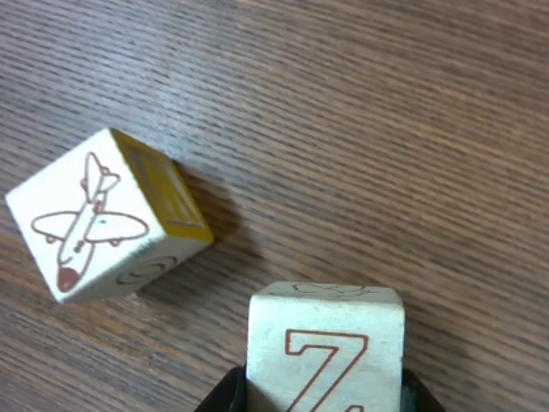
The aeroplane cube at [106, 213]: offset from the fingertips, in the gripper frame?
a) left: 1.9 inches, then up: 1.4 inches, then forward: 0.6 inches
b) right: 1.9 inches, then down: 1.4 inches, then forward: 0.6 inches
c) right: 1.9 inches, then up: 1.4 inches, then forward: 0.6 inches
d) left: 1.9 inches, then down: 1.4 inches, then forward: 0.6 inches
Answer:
a
